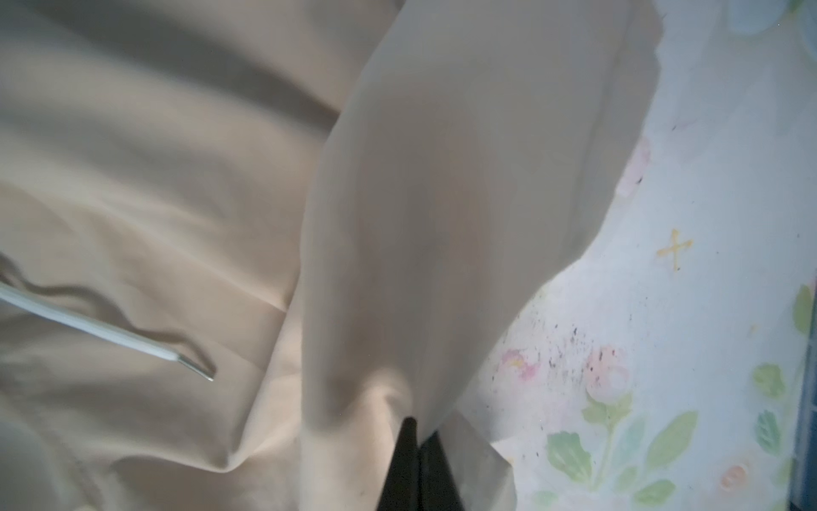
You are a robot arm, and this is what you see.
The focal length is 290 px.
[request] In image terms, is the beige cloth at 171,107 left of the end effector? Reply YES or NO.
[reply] YES
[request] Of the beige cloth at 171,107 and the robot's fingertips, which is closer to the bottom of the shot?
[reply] the robot's fingertips
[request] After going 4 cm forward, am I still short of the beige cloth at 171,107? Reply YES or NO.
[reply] YES
